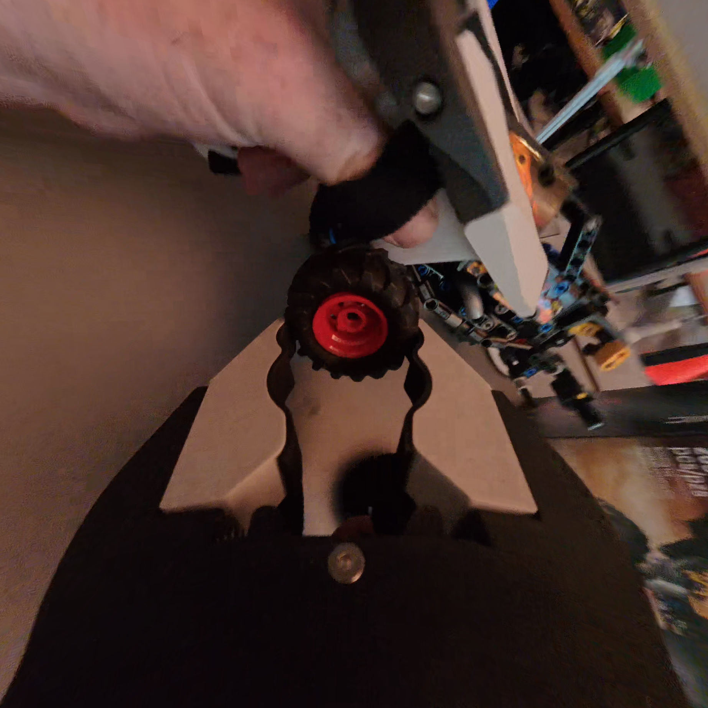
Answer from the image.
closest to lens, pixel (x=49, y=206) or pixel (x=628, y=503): pixel (x=49, y=206)
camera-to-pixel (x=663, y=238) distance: 1.018 m
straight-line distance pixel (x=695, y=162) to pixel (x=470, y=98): 1.400 m
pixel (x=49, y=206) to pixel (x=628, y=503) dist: 0.339 m
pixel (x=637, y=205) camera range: 1.045 m
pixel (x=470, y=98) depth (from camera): 0.070 m
